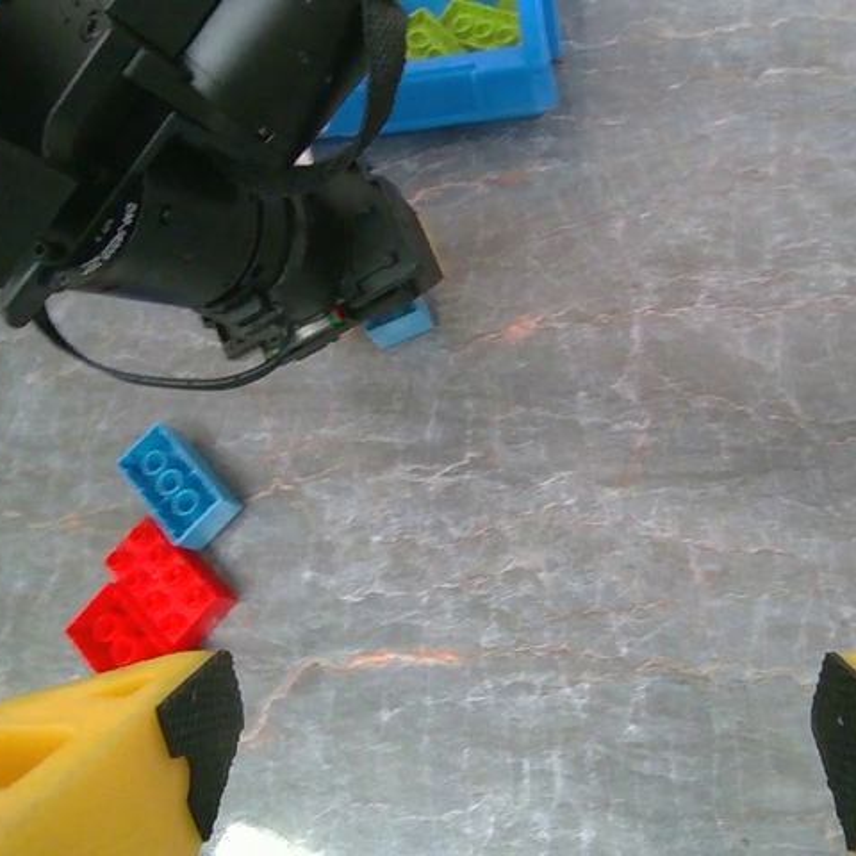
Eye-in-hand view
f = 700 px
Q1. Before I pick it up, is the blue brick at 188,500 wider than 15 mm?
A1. yes

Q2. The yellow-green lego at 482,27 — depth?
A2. 431 mm, roughly.

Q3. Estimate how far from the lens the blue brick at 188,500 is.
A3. About 355 mm from the camera.

